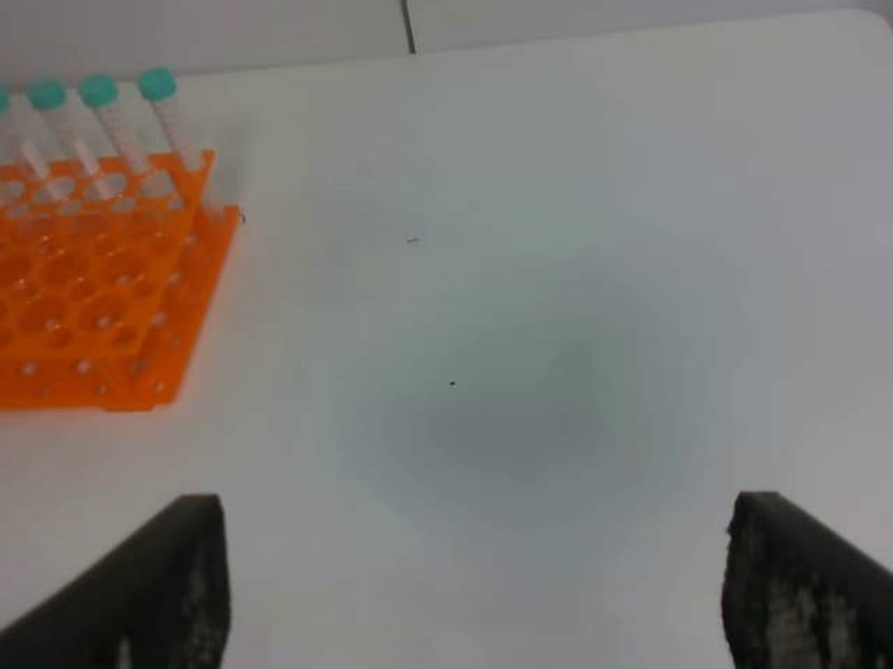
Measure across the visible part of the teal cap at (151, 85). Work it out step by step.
Actual span ≈ 2.1 cm
Opposite edges: (139, 90), (174, 78)
Span in pixels = √((174 − 139)² + (90 − 78)²) = 37 px
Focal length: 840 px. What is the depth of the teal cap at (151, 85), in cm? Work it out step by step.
Distance from the camera = focal length × actual span ÷ span in pixels = 840 × 2.1 ÷ 37 = 47.7 cm
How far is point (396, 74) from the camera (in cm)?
68.5
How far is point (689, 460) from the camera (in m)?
0.41
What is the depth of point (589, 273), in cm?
50.9
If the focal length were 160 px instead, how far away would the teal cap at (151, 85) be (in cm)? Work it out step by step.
Distance from the camera = focal length × actual span ÷ span in pixels = 160 × 2.1 ÷ 37 = 9.1 cm
